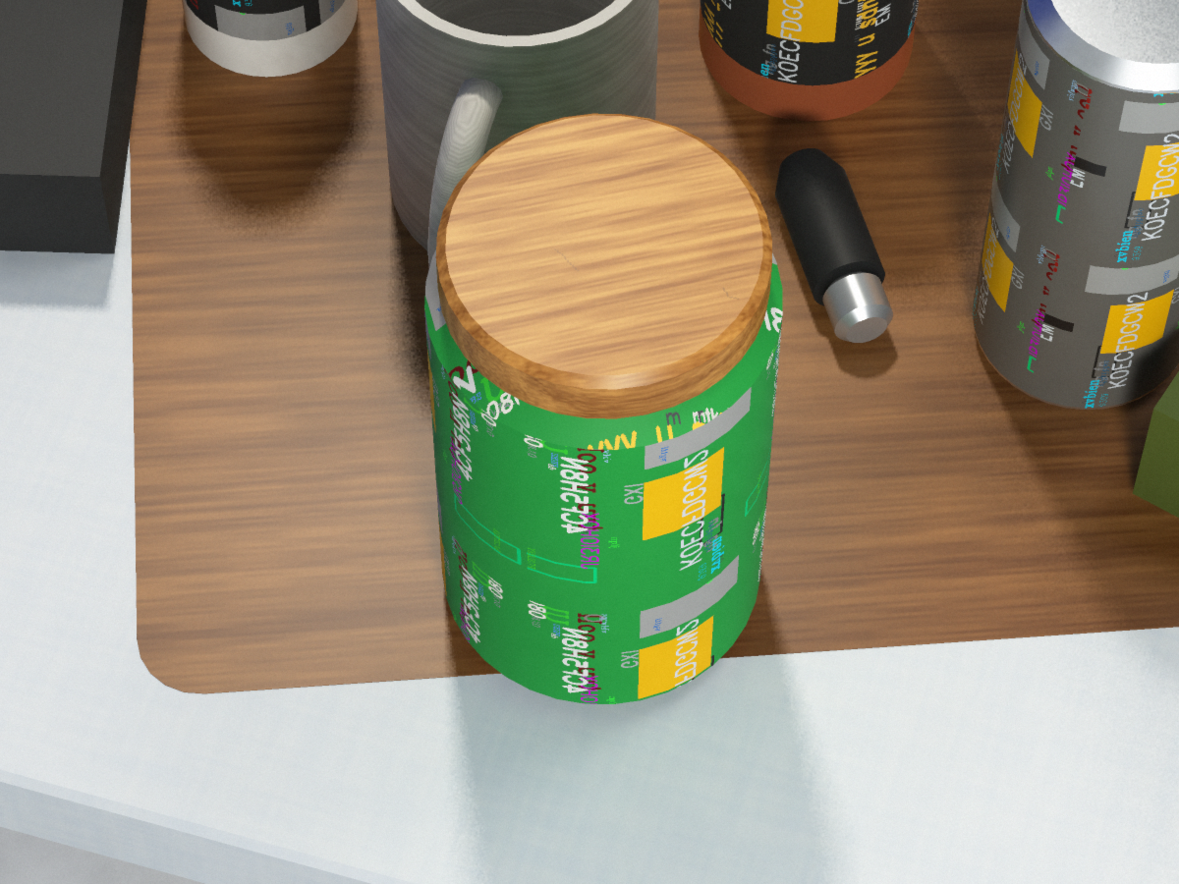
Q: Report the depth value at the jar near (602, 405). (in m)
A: 0.723 m
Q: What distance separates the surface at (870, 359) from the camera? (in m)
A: 0.883 m
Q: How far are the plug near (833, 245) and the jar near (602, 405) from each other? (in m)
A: 0.171 m
